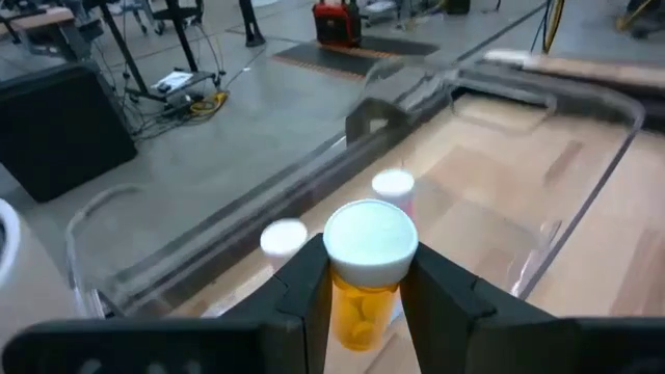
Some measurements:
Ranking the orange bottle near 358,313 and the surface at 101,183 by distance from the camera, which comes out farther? I'd go with the surface at 101,183.
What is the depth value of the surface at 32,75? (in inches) 72.7 inches, roughly.
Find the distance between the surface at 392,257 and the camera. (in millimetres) I'd say 82 millimetres.
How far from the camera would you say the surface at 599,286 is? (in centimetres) It's 20.8 centimetres away.
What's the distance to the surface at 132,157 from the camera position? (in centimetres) Depth: 219.9 centimetres.
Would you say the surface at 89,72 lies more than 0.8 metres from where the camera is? Yes.
